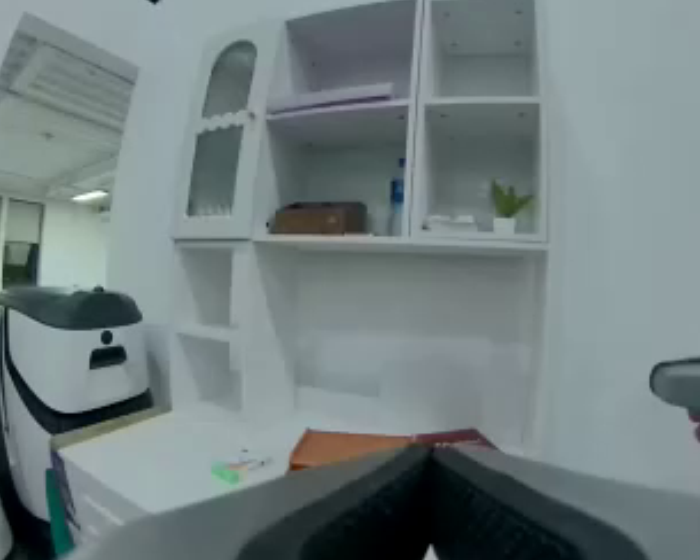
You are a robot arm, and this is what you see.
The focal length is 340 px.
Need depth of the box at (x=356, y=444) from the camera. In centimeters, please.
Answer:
72 cm
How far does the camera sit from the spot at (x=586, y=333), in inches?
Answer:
31 in
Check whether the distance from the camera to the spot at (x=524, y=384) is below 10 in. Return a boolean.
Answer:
false
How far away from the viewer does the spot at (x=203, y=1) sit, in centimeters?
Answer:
167 cm
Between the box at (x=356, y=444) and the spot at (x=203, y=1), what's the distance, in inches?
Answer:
92 in
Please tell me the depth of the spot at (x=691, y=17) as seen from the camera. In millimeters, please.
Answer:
613 mm
